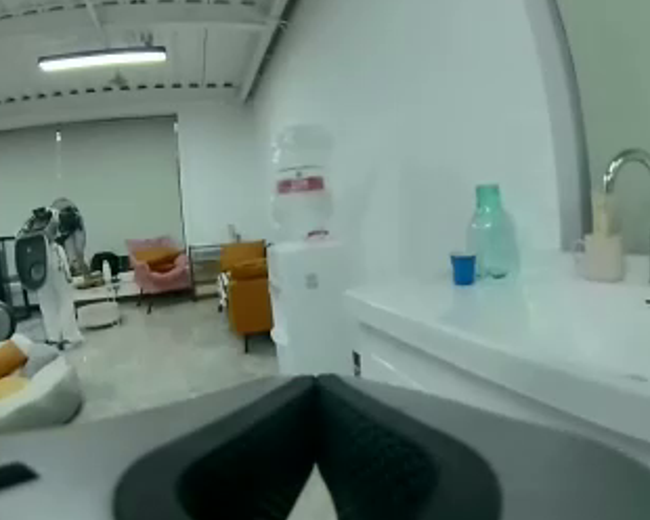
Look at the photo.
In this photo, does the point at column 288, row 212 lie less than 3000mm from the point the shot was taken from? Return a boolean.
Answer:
True
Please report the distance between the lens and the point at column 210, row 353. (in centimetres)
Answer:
232.4
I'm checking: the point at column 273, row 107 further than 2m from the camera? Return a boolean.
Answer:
True
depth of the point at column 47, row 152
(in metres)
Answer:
3.262
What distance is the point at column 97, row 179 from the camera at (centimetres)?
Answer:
355.1
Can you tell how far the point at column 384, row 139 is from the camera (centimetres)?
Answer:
137.7
